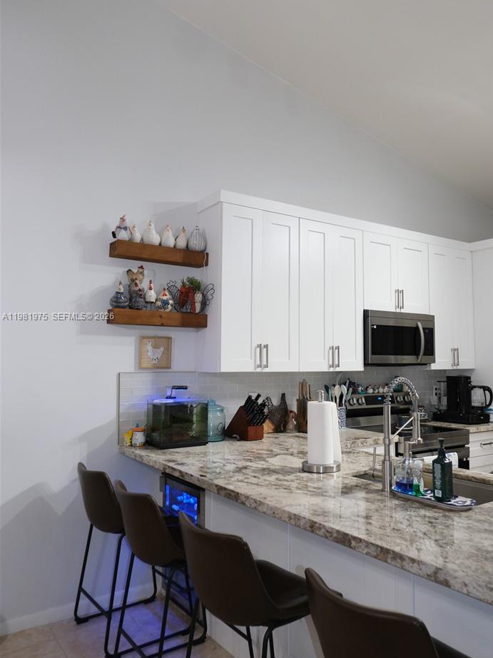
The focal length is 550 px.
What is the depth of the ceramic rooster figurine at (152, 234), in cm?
339.4
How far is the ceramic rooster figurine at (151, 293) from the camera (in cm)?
336.4
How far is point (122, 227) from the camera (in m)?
3.239
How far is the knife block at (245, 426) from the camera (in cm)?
354.2
